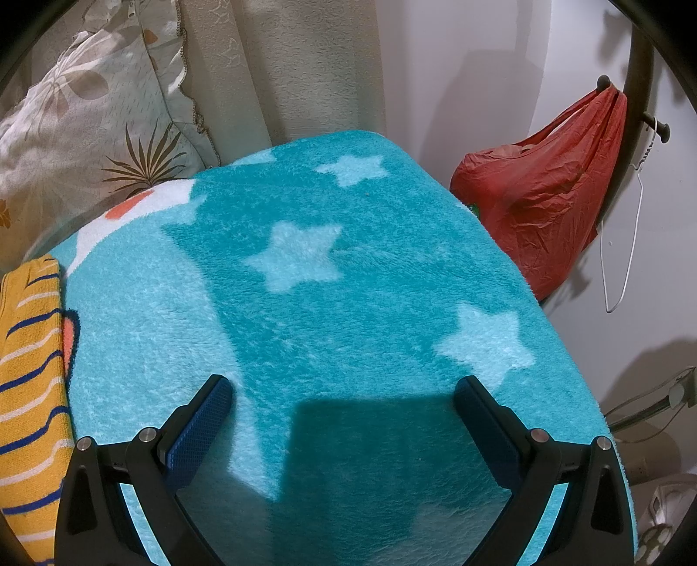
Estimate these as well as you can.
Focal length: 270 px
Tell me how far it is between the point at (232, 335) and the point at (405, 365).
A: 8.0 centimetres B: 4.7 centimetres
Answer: A
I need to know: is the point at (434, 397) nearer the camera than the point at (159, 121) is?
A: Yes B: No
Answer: A
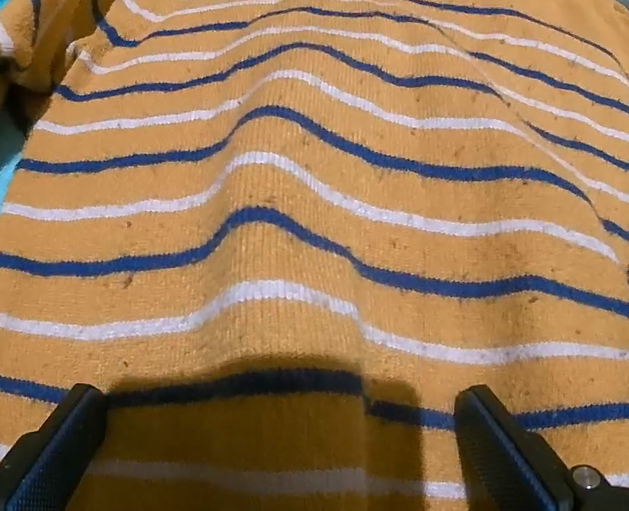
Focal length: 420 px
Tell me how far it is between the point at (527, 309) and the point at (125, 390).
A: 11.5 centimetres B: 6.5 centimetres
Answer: A
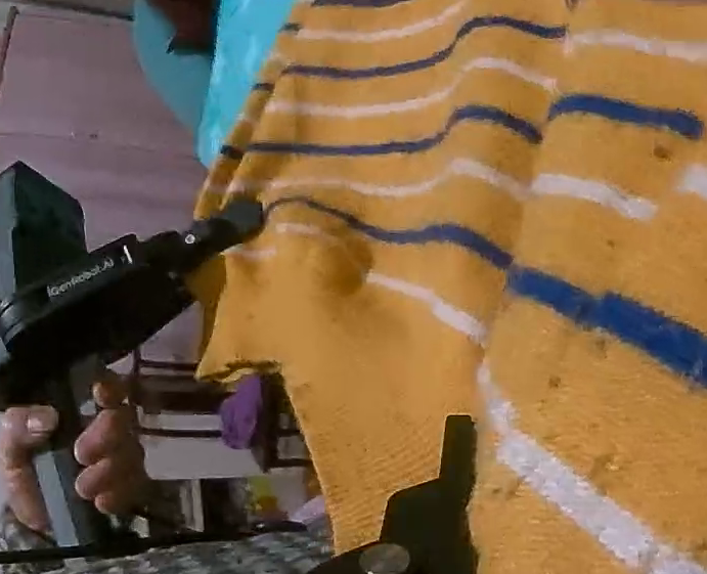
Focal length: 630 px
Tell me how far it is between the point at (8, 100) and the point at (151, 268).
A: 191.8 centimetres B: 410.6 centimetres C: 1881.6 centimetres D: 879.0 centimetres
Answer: A
